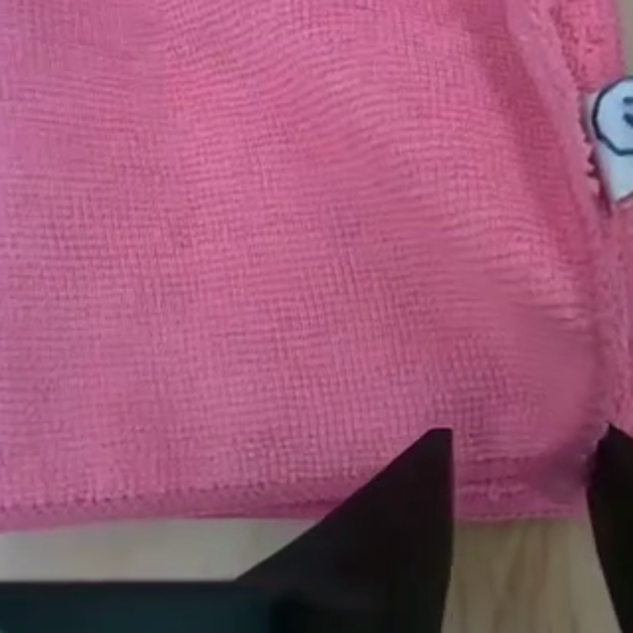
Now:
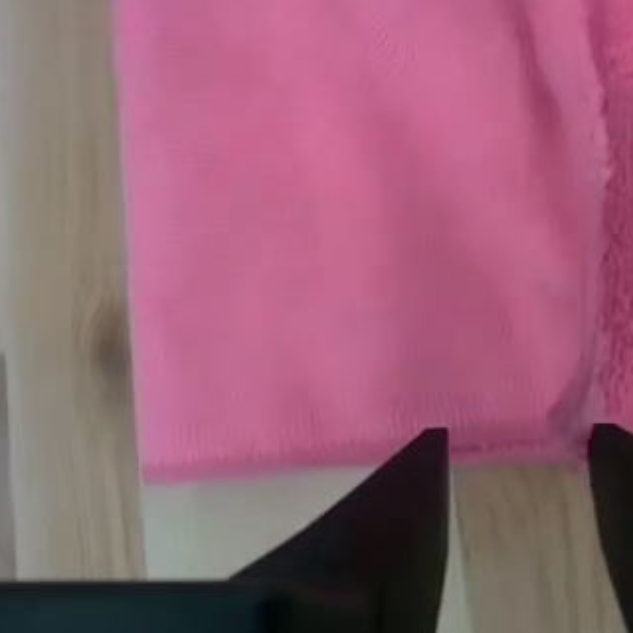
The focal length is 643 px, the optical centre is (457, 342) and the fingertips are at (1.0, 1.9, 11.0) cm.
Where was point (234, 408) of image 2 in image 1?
[65, 442]
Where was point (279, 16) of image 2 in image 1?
out of view
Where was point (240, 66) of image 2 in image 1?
[113, 33]
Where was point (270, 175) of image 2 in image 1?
[136, 163]
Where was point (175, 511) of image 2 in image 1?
out of view
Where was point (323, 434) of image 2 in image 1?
[179, 478]
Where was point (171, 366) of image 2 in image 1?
out of view
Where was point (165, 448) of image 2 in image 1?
out of view
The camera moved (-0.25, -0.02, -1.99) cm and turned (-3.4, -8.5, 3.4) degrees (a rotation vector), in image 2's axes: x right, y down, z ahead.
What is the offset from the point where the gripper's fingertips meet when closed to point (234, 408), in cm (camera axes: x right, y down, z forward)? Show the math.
Same point in image 1: (65, 442)
Lens distortion: small
Corrected for the turn = (65, 442) rotated by (3.4, 8.5, -3.4) degrees = (193, 416)
Shift in x = 193 - 234 = -41 px
Pixels from centre = 193 - 457 = -264 px
Depth = (focal length * move right - pixels from centre * move ahead) / shift = (643 * (-0.25) - (-264) * (-1.99)) / (-41) = (-160.75 - 525.36) / (-41) = -686.11 / (-41) = 16.7 cm
Right of the camera = (x - centre x) * depth / focal length = (234 - 457) * 16.7 / 643 = -5.8 cm
Down from the camera = (y - centre y) * depth / focal length = (408 - 342) * 16.7 / 643 = 1.7 cm
From the fingertips = (right, down, depth) - fingertips = (-5.8, 1.7, 16.7) - (1.0, 1.9, 11.0) = (-6.8, -0.2, 5.7) cm
Would closing now pinch that exact spot? no
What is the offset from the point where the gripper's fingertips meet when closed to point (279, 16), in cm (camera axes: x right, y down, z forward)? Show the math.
Same point in image 1: out of view, so can't triangulate
Estimated depth ~ 15.9 cm
Right of the camera = (x - centre x) * depth / focal length = (279 - 457) * 15.9 / 643 = -4.4 cm
Down from the camera = (y - centre y) * depth / focal length = (16 - 342) * 15.9 / 643 = -8.1 cm
From the fingertips = (right, down, depth) - fingertips = (-4.4, -8.1, 15.9) - (1.0, 1.9, 11.0) = (-5.4, -10.0, 4.9) cm
Would closing now pinch that exact spot? no
